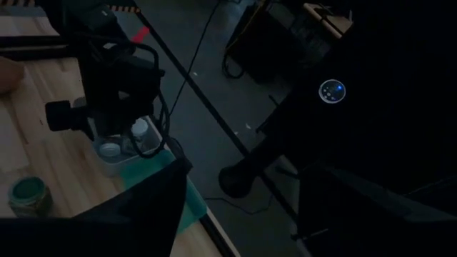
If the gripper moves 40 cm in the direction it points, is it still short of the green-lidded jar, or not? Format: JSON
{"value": false}
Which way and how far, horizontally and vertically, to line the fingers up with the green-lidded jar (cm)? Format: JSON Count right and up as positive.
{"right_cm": -33.7, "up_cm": -17.2}
